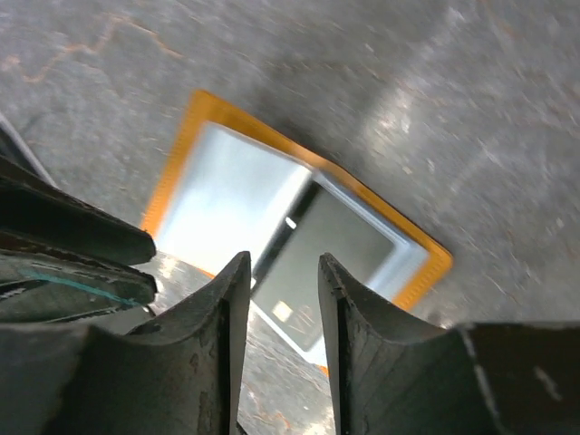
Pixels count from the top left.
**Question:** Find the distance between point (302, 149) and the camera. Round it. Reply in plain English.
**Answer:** The distance from the camera to point (302, 149) is 7 in.

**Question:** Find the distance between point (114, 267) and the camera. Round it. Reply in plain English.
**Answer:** The distance from the camera to point (114, 267) is 5 in.

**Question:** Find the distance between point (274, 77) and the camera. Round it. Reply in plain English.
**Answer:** The distance from the camera to point (274, 77) is 8 in.

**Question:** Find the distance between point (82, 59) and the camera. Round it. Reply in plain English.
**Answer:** The distance from the camera to point (82, 59) is 12 in.

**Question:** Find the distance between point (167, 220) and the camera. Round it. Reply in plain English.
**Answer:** The distance from the camera to point (167, 220) is 8 in.

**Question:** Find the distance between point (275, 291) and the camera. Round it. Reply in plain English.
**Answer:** The distance from the camera to point (275, 291) is 8 in.

